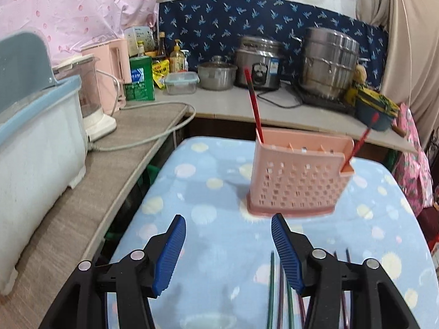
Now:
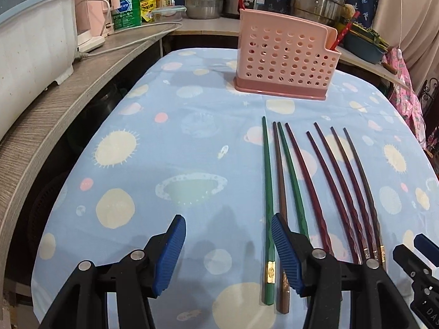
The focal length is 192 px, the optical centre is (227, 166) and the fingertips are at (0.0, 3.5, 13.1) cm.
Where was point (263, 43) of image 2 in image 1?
[278, 177]
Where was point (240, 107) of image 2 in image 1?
[252, 240]
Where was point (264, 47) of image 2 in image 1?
[278, 180]
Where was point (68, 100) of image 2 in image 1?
[88, 226]
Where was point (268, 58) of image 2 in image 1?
[282, 188]
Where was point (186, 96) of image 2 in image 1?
[201, 222]
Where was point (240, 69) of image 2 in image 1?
[254, 196]
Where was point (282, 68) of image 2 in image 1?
[295, 195]
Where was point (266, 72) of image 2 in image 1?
[279, 200]
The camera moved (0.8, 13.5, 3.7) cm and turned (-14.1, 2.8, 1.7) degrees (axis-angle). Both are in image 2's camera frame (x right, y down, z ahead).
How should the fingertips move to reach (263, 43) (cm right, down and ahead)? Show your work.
Same point in image 1: (278, 177)
Lens distortion: too large to triangulate
Estimated depth: about 25.2 cm
Right of the camera: about 5.6 cm
Down from the camera: about -19.3 cm
Offset = (right, down, depth) - fingertips = (5.6, -19.3, 25.2) - (0.0, 3.5, 13.1) = (5.6, -22.8, 12.1) cm
Between the fingers? no
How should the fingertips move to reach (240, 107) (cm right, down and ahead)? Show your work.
Same point in image 1: (252, 240)
Lens distortion: too large to triangulate
Estimated depth: about 28.7 cm
Right of the camera: about 2.0 cm
Down from the camera: about -9.3 cm
Offset = (right, down, depth) - fingertips = (2.0, -9.3, 28.7) - (0.0, 3.5, 13.1) = (2.0, -12.8, 15.6) cm
Between the fingers? no
